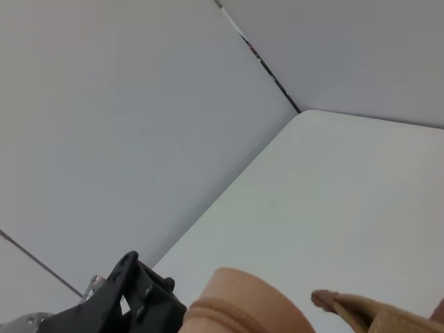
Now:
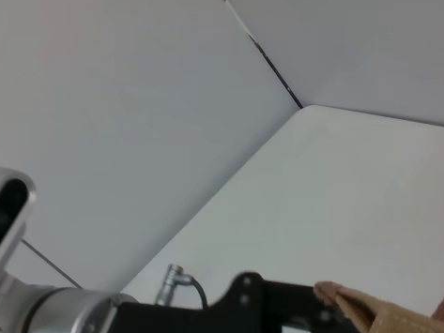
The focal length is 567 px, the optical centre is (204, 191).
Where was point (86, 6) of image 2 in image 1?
[83, 16]
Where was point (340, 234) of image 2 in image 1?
[340, 238]
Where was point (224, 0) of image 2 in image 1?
[220, 8]
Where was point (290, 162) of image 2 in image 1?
[289, 167]
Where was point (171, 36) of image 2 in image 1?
[168, 43]
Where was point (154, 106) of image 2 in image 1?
[152, 114]
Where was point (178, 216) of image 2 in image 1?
[179, 223]
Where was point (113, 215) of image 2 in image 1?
[113, 223]
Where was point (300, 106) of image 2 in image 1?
[298, 111]
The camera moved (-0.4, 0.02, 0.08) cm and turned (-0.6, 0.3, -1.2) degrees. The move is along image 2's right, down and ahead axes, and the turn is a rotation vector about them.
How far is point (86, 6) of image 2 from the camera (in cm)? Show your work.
Same point in image 1: (83, 16)
Lens distortion: small
With the camera's turn undone = (83, 16) rotated by (0.6, -0.3, 1.2) degrees = (83, 7)
Shift in x = 83 − 86 = -3 px, too small to triangulate
Depth by eye ≈ 66.8 cm
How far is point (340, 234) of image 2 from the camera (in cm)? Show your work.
Same point in image 1: (340, 238)
Lens distortion: small
With the camera's turn undone = (340, 238) rotated by (0.6, -0.3, 1.2) degrees = (336, 235)
Shift in x = 336 − 340 = -4 px, too small to triangulate
Depth by eye ≈ 56.8 cm
